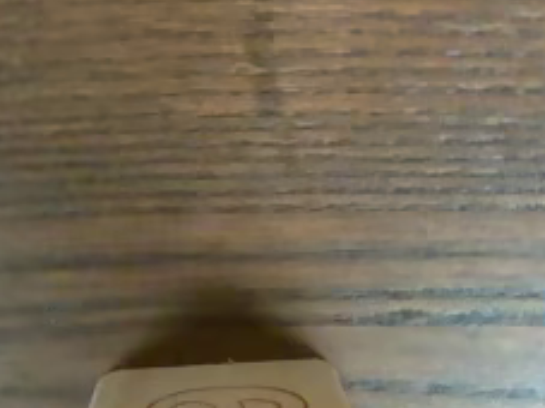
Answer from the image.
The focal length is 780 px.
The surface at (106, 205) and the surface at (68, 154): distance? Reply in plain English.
Best guess: 0.3 inches.
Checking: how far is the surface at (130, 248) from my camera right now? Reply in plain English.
The camera is 3.7 inches from the surface at (130, 248).
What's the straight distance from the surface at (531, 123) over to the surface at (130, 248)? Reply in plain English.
My estimate is 2.0 inches.
